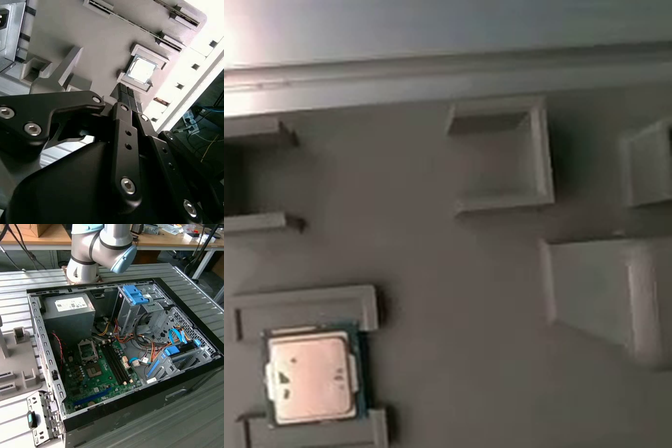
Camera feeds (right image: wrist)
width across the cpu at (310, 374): 0.034 m
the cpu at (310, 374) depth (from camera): 0.292 m
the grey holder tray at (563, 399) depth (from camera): 0.306 m
